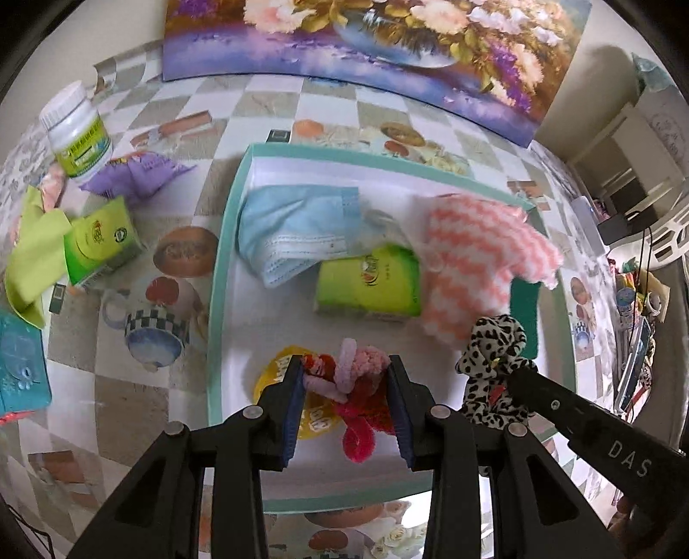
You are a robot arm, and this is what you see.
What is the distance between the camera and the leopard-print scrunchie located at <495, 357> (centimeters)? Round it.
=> 13 centimeters
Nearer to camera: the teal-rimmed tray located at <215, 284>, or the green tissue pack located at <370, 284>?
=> the teal-rimmed tray
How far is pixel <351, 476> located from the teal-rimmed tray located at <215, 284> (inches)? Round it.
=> 5 inches
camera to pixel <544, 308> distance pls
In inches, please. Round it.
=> 8 inches
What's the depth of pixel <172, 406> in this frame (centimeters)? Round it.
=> 13 centimeters
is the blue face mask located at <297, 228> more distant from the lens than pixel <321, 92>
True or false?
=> false
